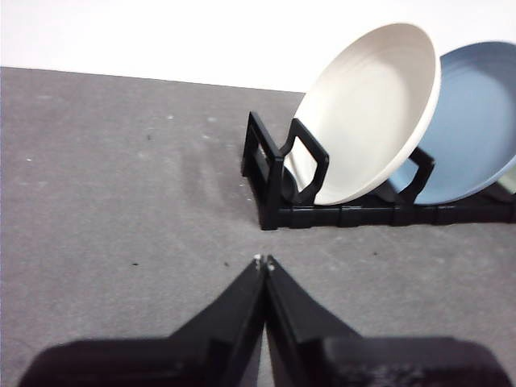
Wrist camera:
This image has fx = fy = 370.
> which way to nudge the arm for the rack at [284, 207], left or right
Answer in JSON.
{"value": "right"}
> How far does the hand need to go straight ahead to be even with the rack at [284, 207] (cm)? Answer in JSON.
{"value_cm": 22.5}
> left or right of the jaws: the blue plate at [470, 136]
Answer in JSON.
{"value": "right"}
